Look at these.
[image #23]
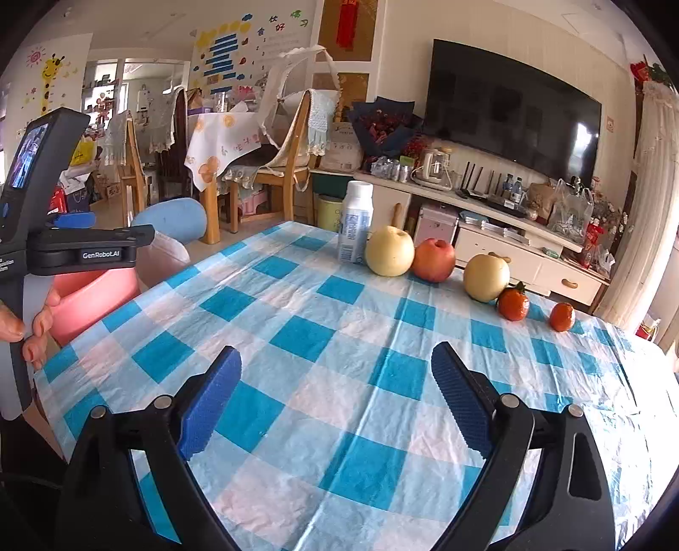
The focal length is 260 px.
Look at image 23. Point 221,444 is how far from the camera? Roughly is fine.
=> 6 in
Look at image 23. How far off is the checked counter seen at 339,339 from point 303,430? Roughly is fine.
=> 5 in
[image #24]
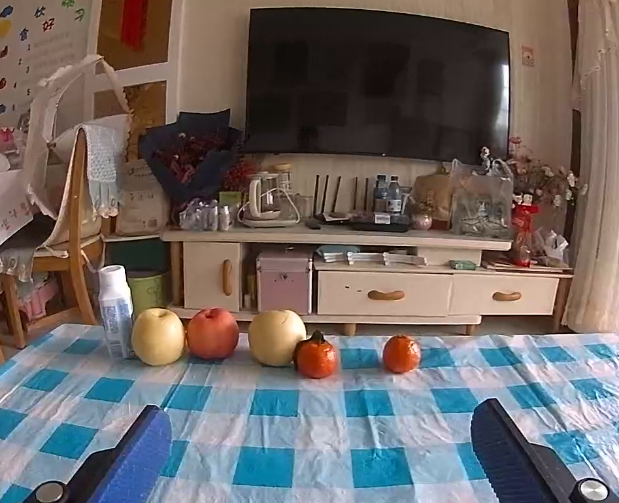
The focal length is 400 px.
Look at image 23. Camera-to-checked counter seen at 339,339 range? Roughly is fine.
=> 11 in
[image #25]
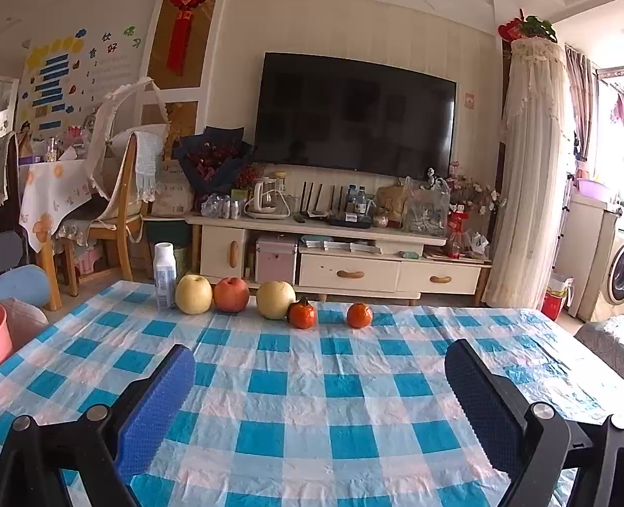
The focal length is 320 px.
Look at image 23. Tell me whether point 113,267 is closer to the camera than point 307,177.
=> yes
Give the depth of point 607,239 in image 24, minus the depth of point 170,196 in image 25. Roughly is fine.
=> -12 in
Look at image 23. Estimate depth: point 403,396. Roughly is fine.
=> 9 in
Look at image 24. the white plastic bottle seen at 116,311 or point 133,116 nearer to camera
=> the white plastic bottle seen at 116,311
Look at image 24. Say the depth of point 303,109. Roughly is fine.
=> 67 in
